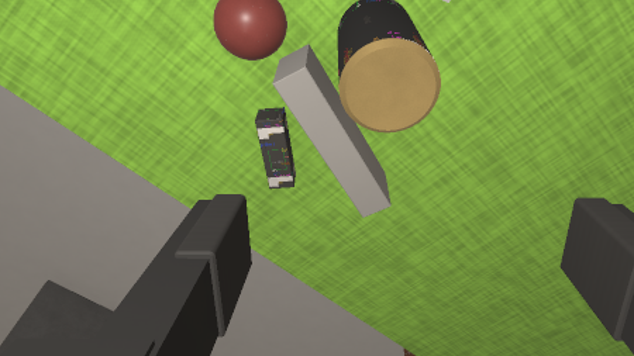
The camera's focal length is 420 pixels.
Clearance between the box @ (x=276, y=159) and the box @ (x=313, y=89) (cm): 2
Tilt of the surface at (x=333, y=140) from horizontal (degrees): 0
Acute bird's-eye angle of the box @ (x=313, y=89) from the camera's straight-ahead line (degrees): 32
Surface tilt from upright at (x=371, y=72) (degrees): 90
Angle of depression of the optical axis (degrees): 54
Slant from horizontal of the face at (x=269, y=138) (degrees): 0
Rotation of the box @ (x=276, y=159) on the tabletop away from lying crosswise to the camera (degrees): 84
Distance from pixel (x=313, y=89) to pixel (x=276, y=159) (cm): 10
